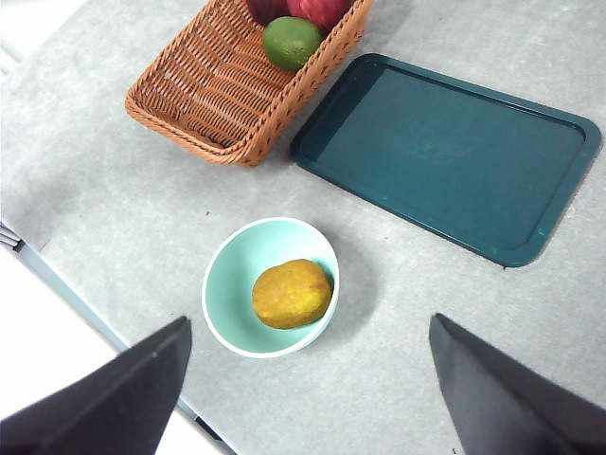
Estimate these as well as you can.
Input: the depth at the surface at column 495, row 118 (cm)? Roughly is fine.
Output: About 42 cm
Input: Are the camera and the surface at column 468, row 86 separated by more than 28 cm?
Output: Yes
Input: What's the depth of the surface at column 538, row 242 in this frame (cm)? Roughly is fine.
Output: About 36 cm
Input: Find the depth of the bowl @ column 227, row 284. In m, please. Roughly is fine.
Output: About 0.38 m
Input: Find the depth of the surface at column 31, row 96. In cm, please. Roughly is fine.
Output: About 65 cm
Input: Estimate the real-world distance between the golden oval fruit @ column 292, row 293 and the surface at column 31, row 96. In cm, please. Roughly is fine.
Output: About 56 cm
